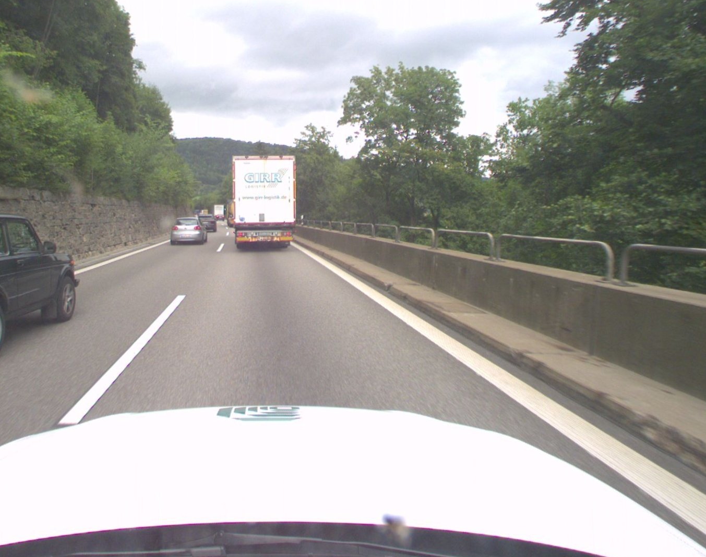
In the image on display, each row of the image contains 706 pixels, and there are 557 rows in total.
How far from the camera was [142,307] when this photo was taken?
7975 millimetres

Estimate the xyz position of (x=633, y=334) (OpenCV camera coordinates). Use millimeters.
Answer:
(2366, 442, 5119)

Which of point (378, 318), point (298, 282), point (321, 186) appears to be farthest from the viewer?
point (321, 186)

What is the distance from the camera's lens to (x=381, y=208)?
119 ft

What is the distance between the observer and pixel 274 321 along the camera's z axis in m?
7.26

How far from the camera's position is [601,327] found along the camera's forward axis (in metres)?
5.55

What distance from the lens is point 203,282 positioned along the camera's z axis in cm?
1127

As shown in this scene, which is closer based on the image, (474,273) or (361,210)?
(474,273)

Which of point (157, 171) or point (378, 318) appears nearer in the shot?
point (378, 318)

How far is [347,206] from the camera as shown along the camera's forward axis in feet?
137

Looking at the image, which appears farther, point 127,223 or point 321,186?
point 321,186

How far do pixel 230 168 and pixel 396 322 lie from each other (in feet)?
45.0

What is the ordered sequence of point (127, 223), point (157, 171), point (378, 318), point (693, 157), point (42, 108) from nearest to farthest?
point (378, 318), point (693, 157), point (42, 108), point (127, 223), point (157, 171)

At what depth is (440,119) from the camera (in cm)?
3110

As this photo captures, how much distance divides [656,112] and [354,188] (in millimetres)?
26632

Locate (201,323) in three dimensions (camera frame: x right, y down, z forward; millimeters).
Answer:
(-2160, 645, 6988)

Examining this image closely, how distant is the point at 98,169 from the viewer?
2038cm

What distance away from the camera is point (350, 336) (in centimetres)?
650

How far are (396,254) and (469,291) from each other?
414 centimetres

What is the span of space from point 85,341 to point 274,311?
298 centimetres

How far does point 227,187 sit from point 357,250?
20.2 ft

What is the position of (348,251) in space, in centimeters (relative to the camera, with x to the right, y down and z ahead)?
(-28, -92, 1785)

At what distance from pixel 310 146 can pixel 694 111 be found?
44203 millimetres
